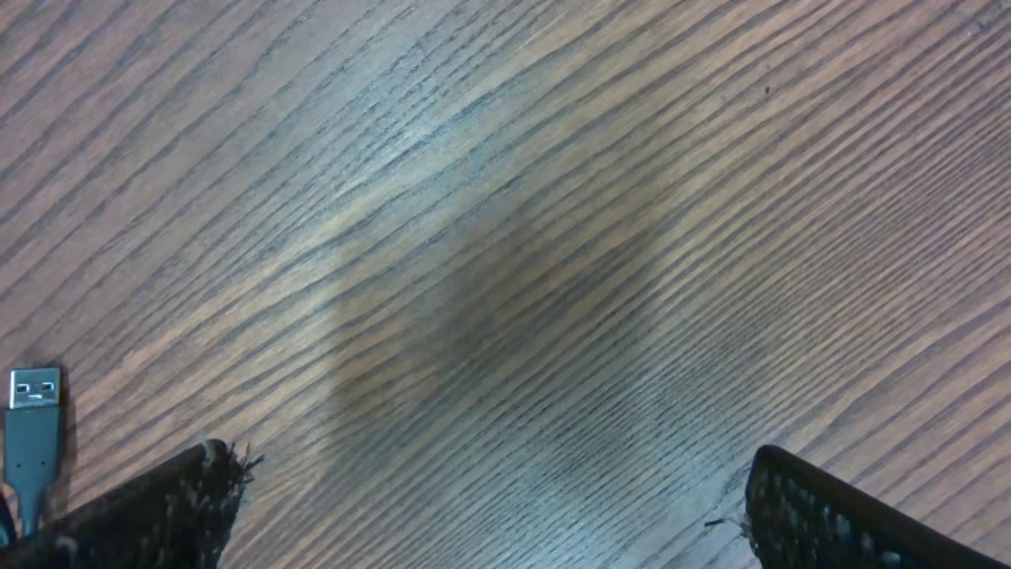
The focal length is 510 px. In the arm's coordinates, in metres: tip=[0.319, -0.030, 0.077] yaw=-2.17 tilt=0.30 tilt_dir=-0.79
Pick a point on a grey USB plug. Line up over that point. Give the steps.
Grey USB plug: at (33, 424)
Going straight down, the gripper lands at: (487, 348)
Error right in the image: about -0.156 m
Error up in the image: about -0.024 m
Image right, in the arm's axes = (cos(yaw), sin(yaw)) = (cos(-2.17), sin(-2.17)) = (-0.564, -0.826)
Image up, in the arm's axes = (-sin(yaw), cos(yaw)) = (0.826, -0.564)
Move = error right * image right + error up * image up = -0.156 * (-0.564, -0.826) + (-0.024) * (0.826, -0.564) = (0.068, 0.142) m
Target = tip + move = (0.319, -0.030) + (0.068, 0.142) = (0.387, 0.112) m
Length of the move = sqrt(0.068^2 + 0.142^2) = 0.157 m
Lined up already (within 0.02 m)? 0.157 >= 0.02, so no
